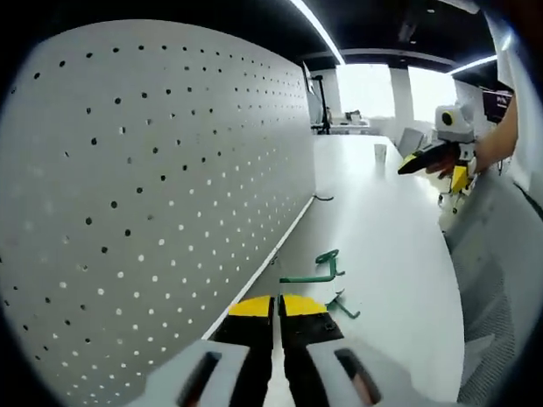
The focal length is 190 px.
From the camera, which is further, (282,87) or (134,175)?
(282,87)

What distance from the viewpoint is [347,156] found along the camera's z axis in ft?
3.06

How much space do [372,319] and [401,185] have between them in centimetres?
49.8

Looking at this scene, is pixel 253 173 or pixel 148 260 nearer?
pixel 148 260

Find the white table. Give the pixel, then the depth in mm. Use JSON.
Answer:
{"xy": [384, 223], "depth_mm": 359}

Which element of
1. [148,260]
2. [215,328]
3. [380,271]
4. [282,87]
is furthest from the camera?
[282,87]

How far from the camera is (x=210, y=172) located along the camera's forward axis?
193 mm

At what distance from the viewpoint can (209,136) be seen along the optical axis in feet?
0.61

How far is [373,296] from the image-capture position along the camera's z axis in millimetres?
214

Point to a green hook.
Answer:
[313,279]

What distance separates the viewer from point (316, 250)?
13.01 inches

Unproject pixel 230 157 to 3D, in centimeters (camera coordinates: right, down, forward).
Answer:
(-5.0, -5.7, 21.9)

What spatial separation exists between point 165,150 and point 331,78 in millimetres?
5783

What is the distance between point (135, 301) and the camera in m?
0.12

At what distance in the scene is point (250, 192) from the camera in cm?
26.3

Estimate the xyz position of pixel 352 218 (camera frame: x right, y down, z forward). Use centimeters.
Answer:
(18.9, 3.4, 40.4)

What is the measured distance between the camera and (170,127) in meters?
0.14

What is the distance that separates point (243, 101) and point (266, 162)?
0.10 m

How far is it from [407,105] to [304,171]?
220.55 inches
